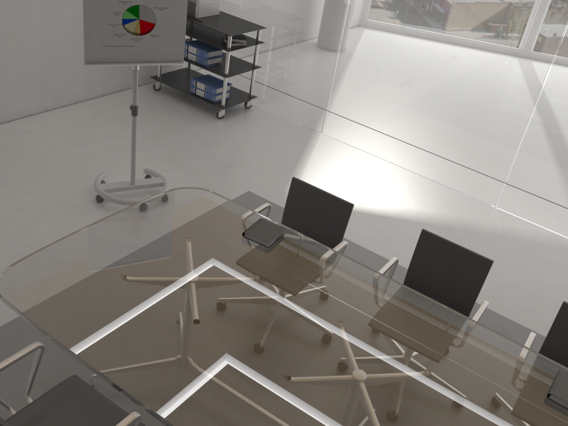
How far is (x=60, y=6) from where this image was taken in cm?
543

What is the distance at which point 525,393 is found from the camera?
254cm

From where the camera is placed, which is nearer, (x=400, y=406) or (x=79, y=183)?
(x=400, y=406)

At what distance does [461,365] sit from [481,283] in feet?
2.54

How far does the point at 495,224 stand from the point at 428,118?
1.13m

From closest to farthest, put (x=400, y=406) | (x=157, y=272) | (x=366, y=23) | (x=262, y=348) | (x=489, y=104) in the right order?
(x=400, y=406) < (x=262, y=348) < (x=157, y=272) < (x=489, y=104) < (x=366, y=23)

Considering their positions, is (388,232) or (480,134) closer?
(388,232)

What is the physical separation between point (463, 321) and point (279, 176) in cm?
278

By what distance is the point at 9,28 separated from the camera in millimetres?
5119

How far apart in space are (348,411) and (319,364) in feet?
0.83

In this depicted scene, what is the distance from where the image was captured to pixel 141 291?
273cm

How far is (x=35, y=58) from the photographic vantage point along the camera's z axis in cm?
543

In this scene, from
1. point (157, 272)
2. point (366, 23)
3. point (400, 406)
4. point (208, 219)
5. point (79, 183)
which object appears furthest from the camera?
point (366, 23)

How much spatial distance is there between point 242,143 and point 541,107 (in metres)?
2.63

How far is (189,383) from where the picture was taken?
2.33 m

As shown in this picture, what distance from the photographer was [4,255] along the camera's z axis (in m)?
3.94

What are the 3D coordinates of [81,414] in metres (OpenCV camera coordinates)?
(-0.81, 0.81, 2.50)

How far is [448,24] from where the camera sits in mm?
5176

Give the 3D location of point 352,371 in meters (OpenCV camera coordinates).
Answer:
(0.28, 0.65, 2.50)

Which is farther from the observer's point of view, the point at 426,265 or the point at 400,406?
the point at 426,265

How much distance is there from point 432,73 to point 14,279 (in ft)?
13.0

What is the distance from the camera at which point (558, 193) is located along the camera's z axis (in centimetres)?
514

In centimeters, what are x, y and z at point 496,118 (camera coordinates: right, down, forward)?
(182, -80, 522)
